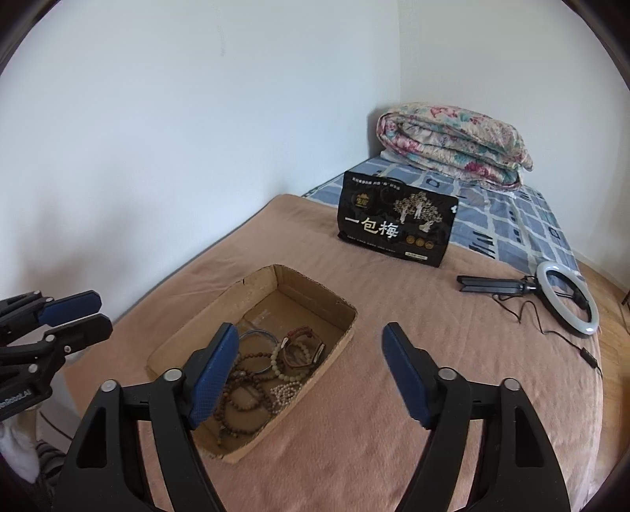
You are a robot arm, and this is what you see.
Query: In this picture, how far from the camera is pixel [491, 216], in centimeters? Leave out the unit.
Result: 65.5
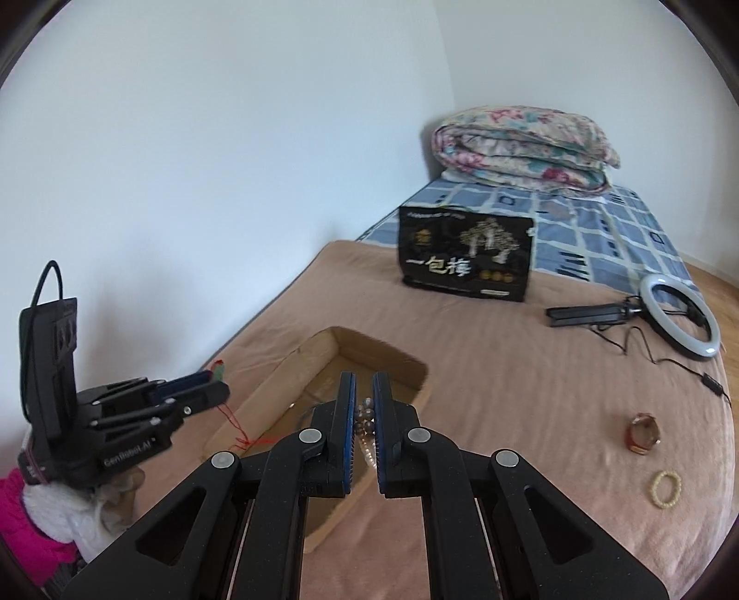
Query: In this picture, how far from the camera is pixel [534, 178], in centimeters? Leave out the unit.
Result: 84.2
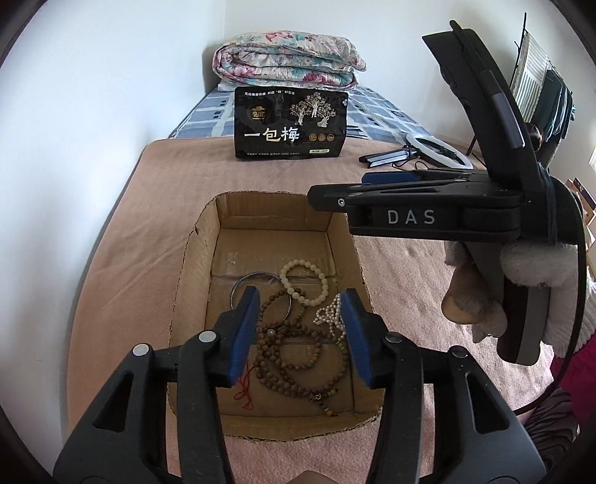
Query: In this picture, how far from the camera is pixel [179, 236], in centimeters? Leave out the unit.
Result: 30.0
